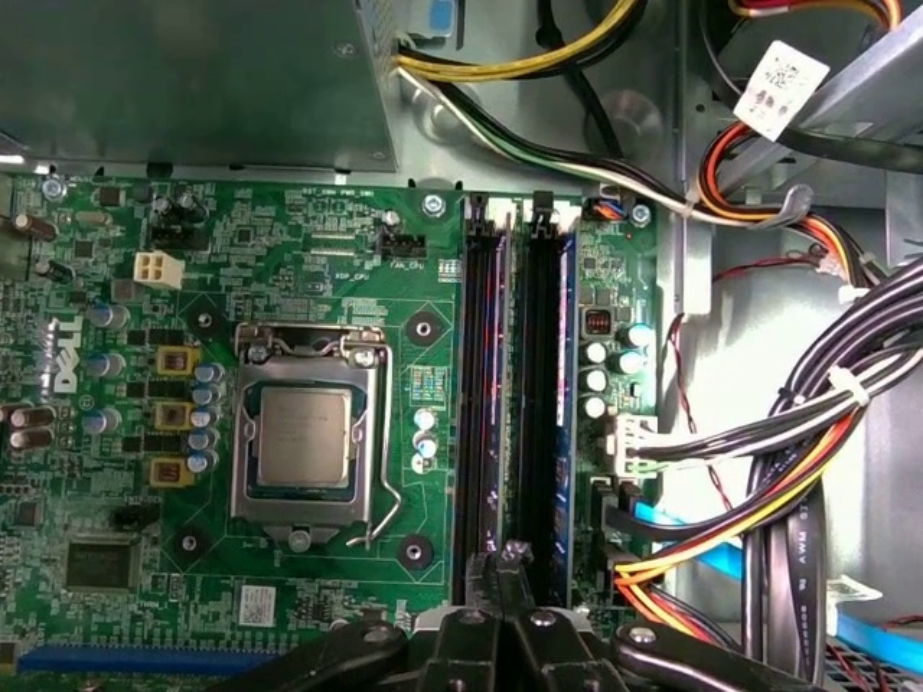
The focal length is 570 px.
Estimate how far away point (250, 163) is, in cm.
20.5
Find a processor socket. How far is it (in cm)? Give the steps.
Pixel: (302, 438)
Edges: (301, 488), (304, 389)
Apparent span = sqrt((304 - 301)**2 + (488 - 389)**2) = 99 px
Physical span ~ 3.2 cm
Distance from the camera = focal length * physical span / apparent span = 570 * 3.2 / 99 = 18.4 cm
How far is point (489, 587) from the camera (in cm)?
12.8
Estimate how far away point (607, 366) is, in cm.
19.4
